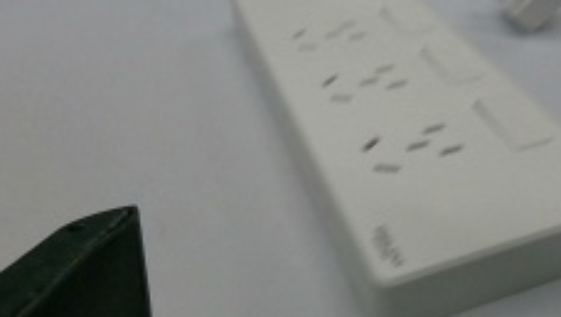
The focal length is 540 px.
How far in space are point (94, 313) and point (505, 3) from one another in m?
0.267

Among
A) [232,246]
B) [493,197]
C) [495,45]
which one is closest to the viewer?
[493,197]

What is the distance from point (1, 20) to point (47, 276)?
0.329 metres

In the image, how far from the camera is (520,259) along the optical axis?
0.467 ft

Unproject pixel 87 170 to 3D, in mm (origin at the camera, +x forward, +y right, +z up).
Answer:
(226, -76, -5)

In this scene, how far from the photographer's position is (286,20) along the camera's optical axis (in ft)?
0.847

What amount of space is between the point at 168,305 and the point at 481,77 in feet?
0.459

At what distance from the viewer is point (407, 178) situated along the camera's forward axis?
16.3 cm

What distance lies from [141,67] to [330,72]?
0.115 meters

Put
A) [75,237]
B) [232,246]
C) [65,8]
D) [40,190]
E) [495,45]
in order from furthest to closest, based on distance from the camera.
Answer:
[65,8]
[495,45]
[40,190]
[232,246]
[75,237]

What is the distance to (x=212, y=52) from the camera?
0.293 metres

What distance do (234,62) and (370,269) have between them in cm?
16.9

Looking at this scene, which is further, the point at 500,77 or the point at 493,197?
the point at 500,77

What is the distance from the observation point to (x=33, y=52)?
1.035 feet

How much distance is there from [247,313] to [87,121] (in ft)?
0.446

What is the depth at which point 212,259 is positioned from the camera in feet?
0.591

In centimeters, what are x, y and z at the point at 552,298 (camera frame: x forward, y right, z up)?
(15.0, 8.2, -4.2)

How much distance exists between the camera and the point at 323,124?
0.191 m

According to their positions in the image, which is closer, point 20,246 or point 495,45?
point 20,246

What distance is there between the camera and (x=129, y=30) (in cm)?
32.4

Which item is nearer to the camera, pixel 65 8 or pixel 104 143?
pixel 104 143

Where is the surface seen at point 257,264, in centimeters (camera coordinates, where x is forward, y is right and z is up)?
(17.6, -0.7, -3.5)

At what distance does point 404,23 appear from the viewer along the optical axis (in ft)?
0.795
